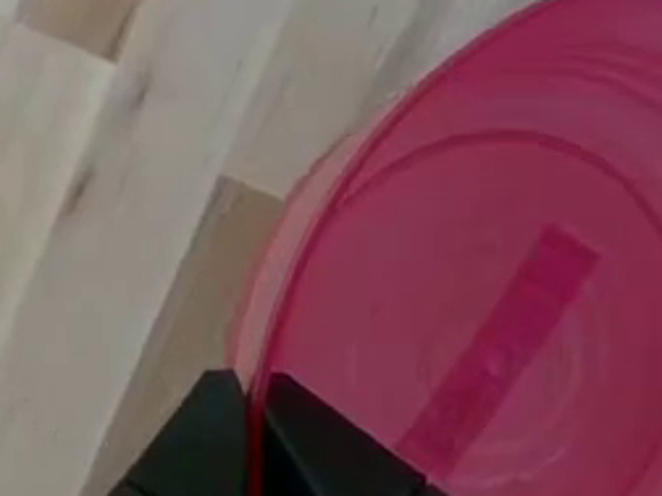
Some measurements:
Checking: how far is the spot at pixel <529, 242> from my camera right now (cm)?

15.2cm

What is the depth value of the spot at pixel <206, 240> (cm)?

26.9cm

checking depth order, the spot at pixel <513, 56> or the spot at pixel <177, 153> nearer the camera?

the spot at pixel <513, 56>

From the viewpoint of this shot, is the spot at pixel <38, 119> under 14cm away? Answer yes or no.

no

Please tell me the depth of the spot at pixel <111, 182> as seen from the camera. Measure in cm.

26.7cm

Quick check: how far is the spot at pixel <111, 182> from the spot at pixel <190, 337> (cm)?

5.6cm

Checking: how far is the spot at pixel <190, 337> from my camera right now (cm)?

27.0cm

